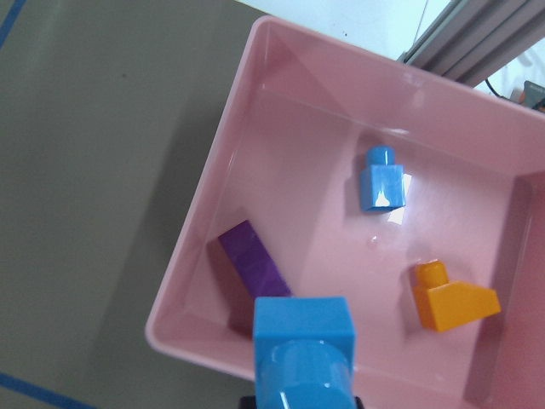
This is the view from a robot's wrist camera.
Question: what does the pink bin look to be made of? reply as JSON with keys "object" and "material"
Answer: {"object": "pink bin", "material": "plastic"}

Question: Where along the depth axis is the purple block at (255,269), counting from the camera?
Answer: 348 mm

Question: Looking at this photo, what's the depth of the spot at pixel (55,200)?
Answer: 359 mm

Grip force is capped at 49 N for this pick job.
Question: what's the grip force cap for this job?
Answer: 49 N

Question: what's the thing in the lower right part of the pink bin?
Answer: orange block with a sloped end

Question: What's the camera's distance to the small blue block at (381,180)?
Answer: 365 mm

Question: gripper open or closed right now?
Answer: It's closed on a blue block.

